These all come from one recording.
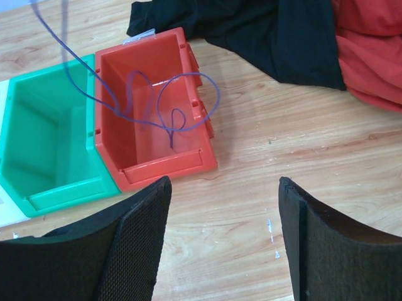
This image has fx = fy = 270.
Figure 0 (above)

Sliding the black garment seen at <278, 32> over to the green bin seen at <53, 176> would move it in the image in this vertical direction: down.
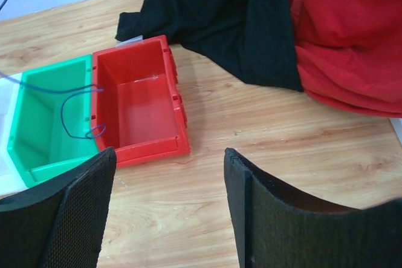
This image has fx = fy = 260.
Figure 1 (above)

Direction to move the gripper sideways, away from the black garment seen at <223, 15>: left.
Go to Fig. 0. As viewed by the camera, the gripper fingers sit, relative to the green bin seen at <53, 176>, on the right.
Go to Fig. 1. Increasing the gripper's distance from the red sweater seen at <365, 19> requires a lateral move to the left.
